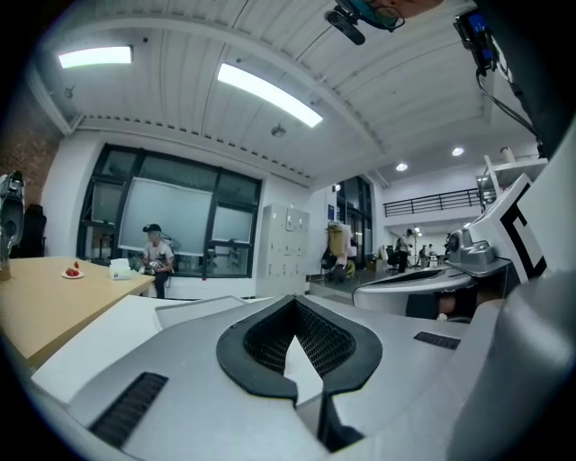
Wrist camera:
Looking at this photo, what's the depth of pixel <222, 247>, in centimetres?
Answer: 245.6 cm
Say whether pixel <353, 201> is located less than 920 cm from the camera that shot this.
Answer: yep
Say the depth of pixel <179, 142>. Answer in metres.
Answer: 1.698 m
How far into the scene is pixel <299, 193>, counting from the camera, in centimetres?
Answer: 320.8 cm
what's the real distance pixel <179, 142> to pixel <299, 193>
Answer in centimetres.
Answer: 265.3 cm
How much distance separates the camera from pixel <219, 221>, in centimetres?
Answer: 244.3 cm
